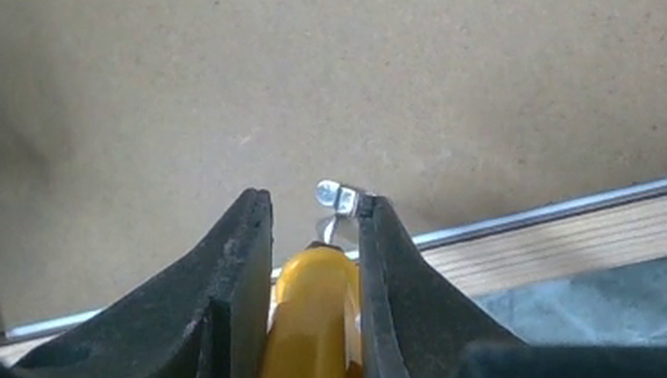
Question: What's the distance to the point at (67,263) from the camera position?
Answer: 26.5 cm.

Question: What's the distance to the point at (327,27) from the camera position?
Answer: 22.6 cm.

Question: What's the distance to the point at (646,69) from the camera position?
Answer: 20.0 cm.

Question: What's the distance to the point at (512,67) from the camera position?
Answer: 21.1 cm.

Question: What's the distance to the point at (159,323) from the camera position?
Answer: 8.6 cm.

